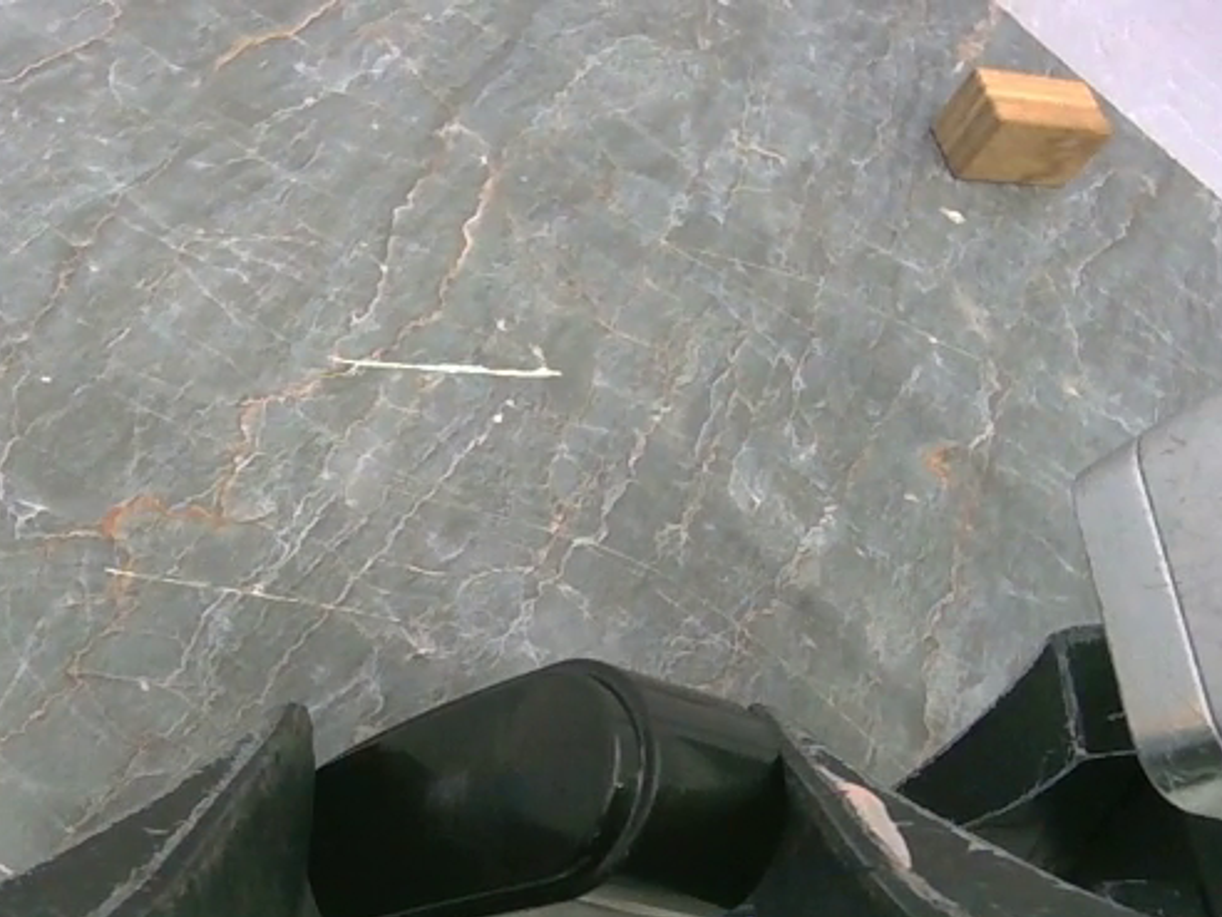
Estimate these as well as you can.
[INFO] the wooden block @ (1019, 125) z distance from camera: 41 centimeters
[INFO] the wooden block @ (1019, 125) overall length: 7 centimeters
